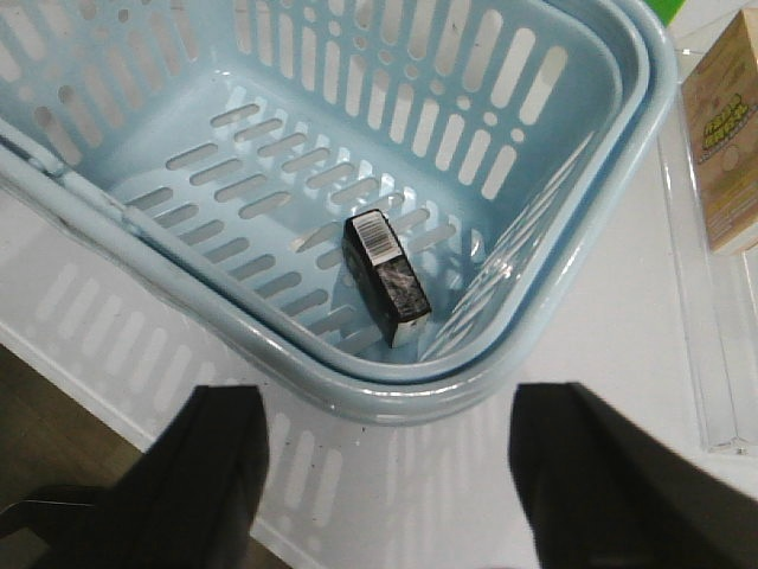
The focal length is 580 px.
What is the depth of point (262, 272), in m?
0.388
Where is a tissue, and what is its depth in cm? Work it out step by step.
Pixel: (386, 276)
Edges: (354, 215), (411, 331)
Span in pixels = √((411 − 354)² + (331 − 215)²) = 129 px
Real span ≈ 7.6 cm
Depth = focal length × real span / span in pixels = 580 × 7.6 / 129 = 34.2 cm
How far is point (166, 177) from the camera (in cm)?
41.0
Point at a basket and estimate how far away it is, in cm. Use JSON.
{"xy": [473, 390], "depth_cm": 18.6}
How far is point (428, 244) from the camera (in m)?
0.407
